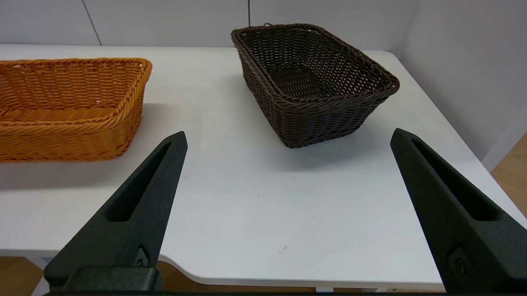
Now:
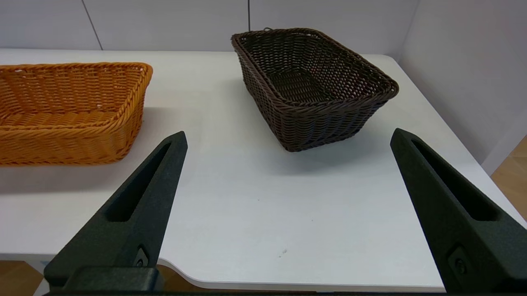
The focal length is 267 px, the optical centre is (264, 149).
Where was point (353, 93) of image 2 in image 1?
[353, 90]
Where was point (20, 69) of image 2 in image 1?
[19, 64]
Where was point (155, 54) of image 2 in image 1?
[154, 49]
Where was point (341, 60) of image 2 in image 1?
[341, 56]
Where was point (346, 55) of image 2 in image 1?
[347, 51]
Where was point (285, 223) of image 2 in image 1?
[285, 219]
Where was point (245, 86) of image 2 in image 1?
[245, 82]
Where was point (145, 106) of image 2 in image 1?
[145, 102]
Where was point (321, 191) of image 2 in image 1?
[321, 188]
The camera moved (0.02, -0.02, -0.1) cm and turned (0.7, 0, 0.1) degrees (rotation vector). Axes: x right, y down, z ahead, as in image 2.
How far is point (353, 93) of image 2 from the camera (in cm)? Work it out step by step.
In image 1: (353, 90)
Lens distortion: small
Without the rotation = (353, 90) rotated by (-0.7, 0, -0.1) degrees = (353, 93)
Disparity in x = 353 - 353 = 0 px, too small to triangulate
Estimated depth: about 45.7 cm
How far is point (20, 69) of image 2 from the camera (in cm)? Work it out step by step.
In image 1: (19, 64)
Lens distortion: small
Without the rotation = (19, 64) rotated by (-0.7, 0, -0.1) degrees = (20, 68)
Disparity in y = 68 - 69 = -1 px, too small to triangulate
Estimated depth: about 43.8 cm
